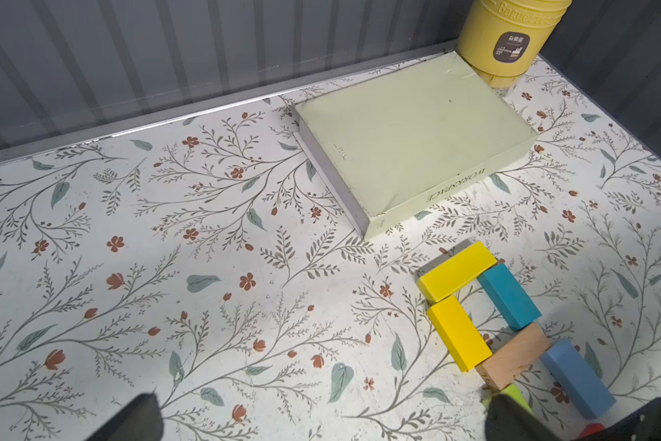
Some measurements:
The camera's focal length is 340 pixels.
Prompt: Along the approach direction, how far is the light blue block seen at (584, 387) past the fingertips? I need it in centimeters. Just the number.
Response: 14.8

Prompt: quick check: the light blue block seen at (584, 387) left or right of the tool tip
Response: right

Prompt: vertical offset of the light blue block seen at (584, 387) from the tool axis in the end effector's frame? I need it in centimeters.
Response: 18.2 down

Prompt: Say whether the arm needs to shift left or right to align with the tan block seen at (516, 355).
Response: right

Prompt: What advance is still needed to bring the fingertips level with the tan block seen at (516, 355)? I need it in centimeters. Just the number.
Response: 16.8

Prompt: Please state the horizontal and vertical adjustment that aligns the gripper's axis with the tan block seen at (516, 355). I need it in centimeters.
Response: 18.3 right / 16.6 down

